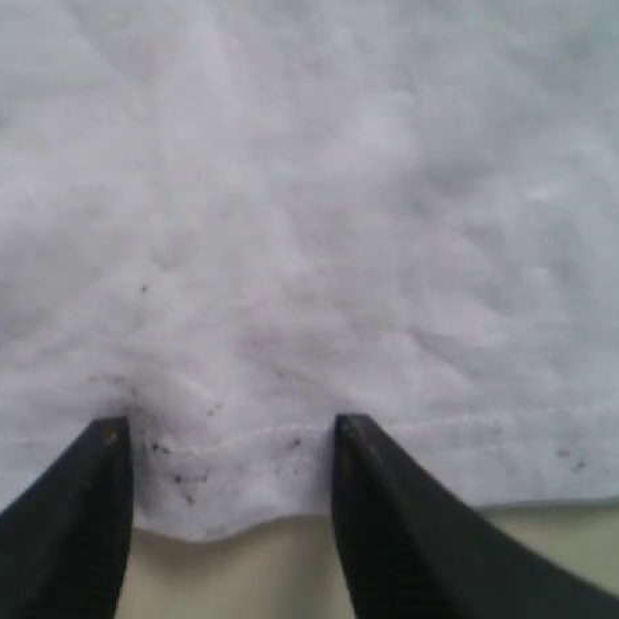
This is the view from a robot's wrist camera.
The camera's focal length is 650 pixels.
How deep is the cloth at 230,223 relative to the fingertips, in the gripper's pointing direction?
0.7 cm

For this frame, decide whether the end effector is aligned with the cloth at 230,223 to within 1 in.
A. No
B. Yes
A.

